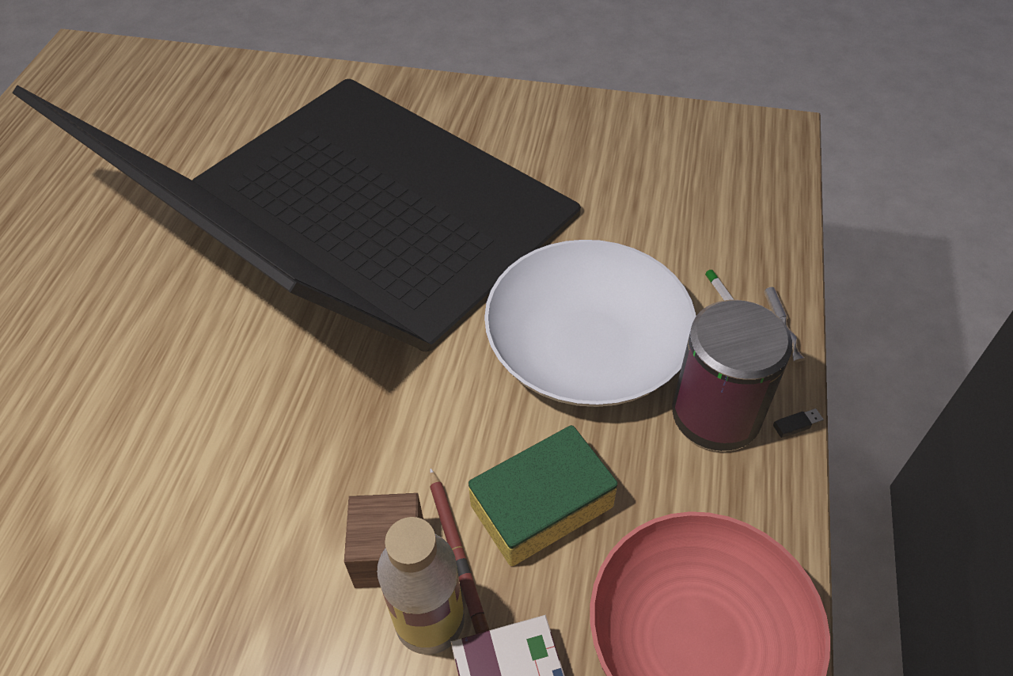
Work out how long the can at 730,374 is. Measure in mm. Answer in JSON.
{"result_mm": 124}

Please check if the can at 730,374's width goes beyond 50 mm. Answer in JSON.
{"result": true}

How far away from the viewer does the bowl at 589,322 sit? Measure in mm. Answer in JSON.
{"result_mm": 783}

